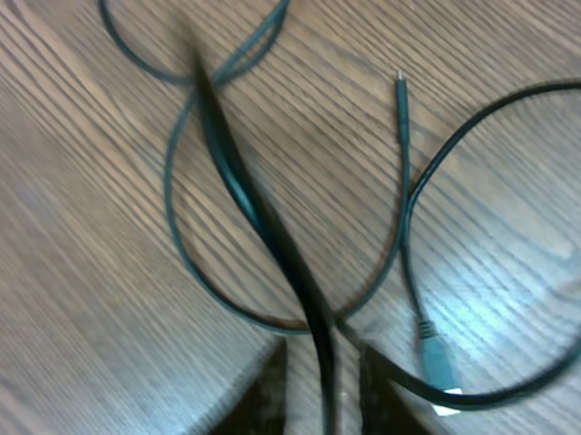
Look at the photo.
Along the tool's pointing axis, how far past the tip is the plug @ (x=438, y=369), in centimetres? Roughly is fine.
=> Around 9 centimetres forward.
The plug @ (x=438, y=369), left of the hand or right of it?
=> It's right for the plug @ (x=438, y=369).
